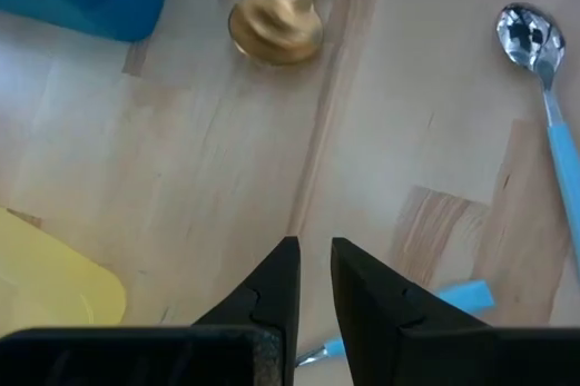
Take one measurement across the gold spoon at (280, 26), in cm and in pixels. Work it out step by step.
Physical size ≈ 4.7 cm
Endpoints: (230, 33), (321, 22)
Apparent size = √((321 - 230)² + (33 - 22)²) = 92 px
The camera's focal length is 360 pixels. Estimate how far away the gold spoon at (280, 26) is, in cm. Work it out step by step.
Depth = focal length · physical size / apparent size = 360 · 4.7 / 92 = 18.4 cm
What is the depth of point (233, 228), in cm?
20.1
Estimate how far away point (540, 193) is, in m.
0.188
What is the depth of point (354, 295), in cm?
8.1
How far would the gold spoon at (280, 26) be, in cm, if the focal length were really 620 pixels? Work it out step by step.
Depth = focal length · physical size / apparent size = 620 · 4.7 / 92 = 31.7 cm
